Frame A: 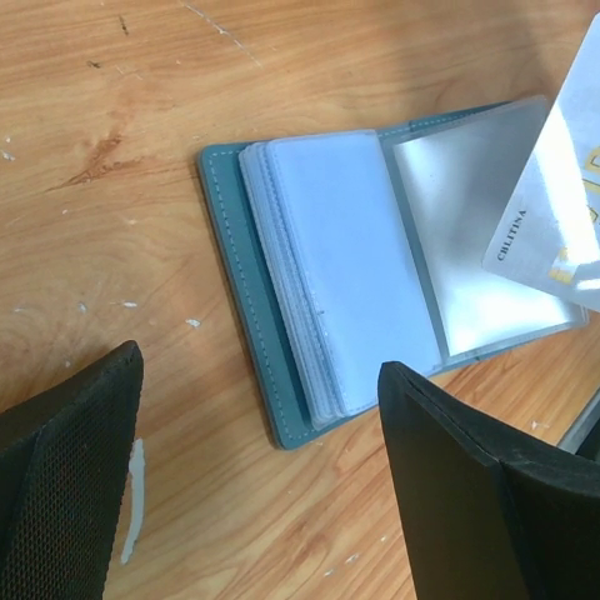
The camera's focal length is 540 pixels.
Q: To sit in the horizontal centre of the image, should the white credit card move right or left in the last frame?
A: left
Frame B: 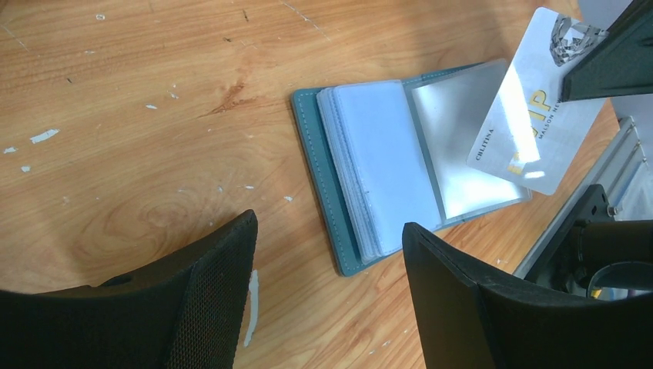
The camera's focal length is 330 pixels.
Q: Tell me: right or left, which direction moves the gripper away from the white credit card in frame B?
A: left
